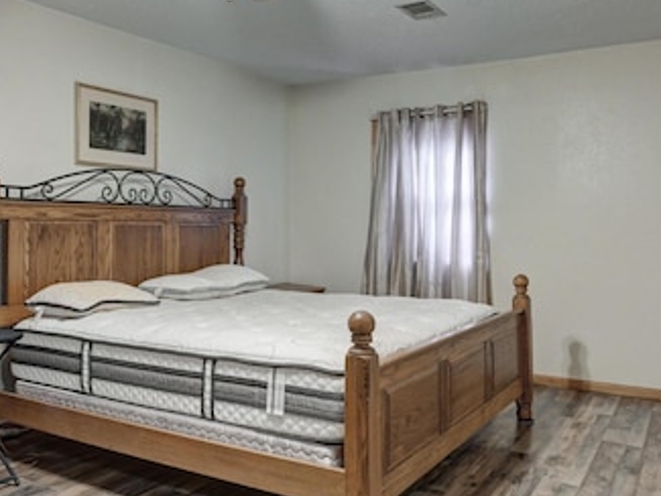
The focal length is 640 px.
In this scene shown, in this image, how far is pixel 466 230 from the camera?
198 inches

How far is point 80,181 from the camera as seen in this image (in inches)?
160

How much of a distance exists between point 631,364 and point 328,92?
3.32 m

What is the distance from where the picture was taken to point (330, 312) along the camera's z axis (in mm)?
3610

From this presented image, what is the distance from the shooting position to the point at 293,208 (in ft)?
19.7

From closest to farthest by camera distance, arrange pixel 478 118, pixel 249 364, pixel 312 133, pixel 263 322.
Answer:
1. pixel 249 364
2. pixel 263 322
3. pixel 478 118
4. pixel 312 133

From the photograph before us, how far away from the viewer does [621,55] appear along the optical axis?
4481 millimetres

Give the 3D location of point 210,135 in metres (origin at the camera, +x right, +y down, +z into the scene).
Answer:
(-0.95, -0.90, 5.05)

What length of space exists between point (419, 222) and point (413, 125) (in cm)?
81

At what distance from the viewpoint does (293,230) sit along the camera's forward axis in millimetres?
6007

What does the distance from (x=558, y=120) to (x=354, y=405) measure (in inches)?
130

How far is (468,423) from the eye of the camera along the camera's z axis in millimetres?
3135

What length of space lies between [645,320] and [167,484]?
3.33 meters

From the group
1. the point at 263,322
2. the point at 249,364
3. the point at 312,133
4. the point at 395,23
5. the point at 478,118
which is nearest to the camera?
the point at 249,364

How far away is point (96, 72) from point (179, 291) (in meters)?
1.52

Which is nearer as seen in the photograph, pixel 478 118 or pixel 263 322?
pixel 263 322

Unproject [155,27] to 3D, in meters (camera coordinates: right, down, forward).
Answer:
(-1.15, -1.45, 4.16)

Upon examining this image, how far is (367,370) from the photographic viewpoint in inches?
89.0

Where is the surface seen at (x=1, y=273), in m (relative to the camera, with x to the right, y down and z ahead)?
(-1.85, 0.14, 3.62)

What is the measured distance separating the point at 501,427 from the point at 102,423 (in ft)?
7.46

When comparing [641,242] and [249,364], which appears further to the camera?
[641,242]

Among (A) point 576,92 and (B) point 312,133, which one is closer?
(A) point 576,92

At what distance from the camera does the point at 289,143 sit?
19.7 feet
